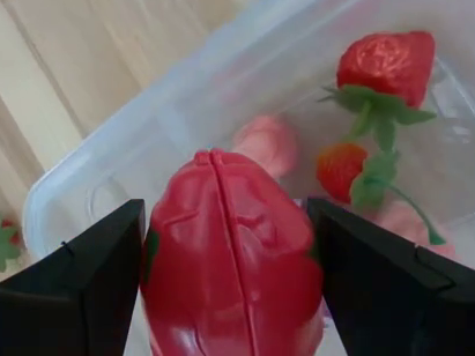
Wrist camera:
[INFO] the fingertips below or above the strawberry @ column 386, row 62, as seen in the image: Below.
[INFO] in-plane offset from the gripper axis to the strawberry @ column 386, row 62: 56 millimeters to the right, 39 millimeters up.
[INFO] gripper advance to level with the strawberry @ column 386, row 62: 31 millimeters.
